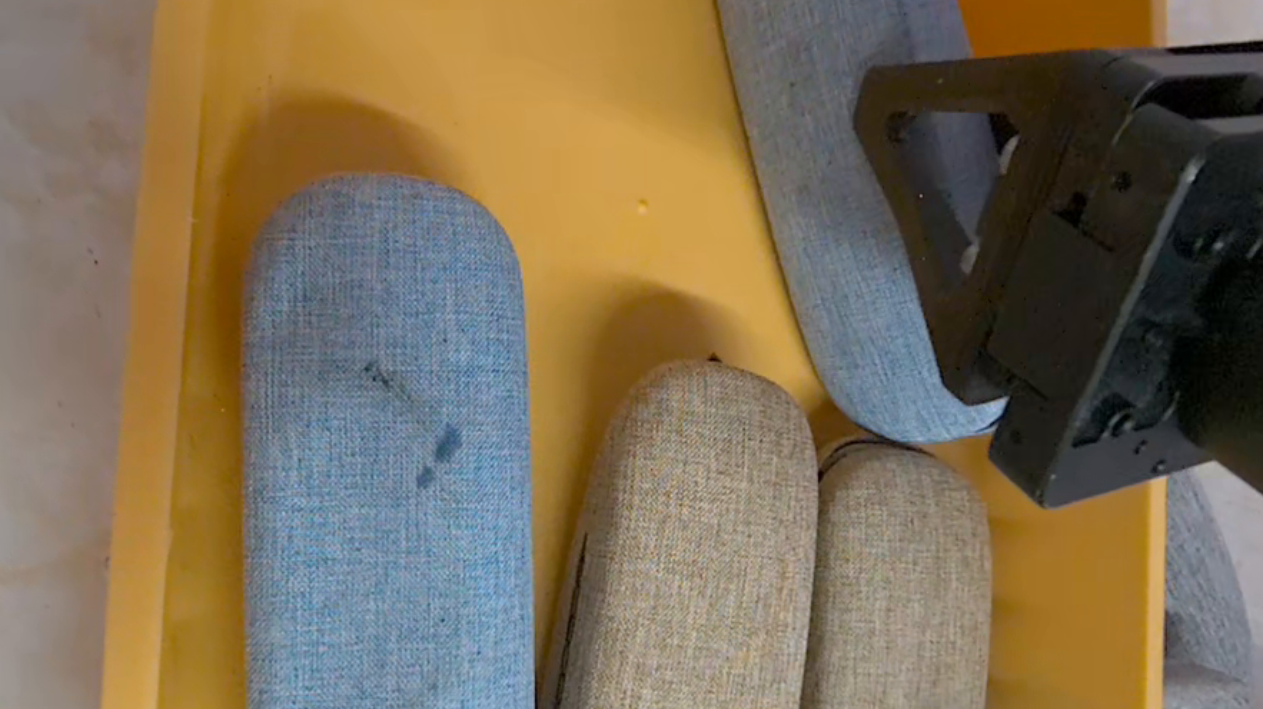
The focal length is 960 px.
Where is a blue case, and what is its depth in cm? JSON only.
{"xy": [384, 276], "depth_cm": 19.3}
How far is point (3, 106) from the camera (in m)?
0.195
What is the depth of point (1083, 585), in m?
0.261
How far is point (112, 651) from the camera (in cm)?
14.0
